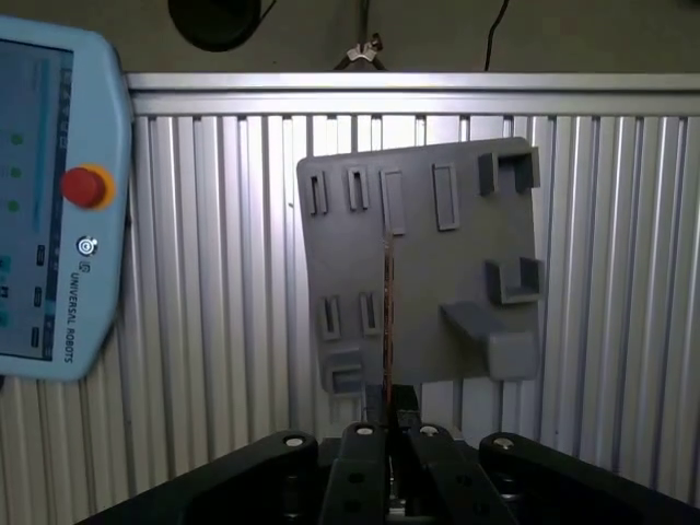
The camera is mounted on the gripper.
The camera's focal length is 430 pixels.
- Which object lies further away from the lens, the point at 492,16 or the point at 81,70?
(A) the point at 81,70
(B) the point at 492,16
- (B) the point at 492,16
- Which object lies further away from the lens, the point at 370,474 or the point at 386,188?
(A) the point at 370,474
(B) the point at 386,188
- (B) the point at 386,188
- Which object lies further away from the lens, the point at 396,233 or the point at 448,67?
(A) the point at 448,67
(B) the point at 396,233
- (A) the point at 448,67
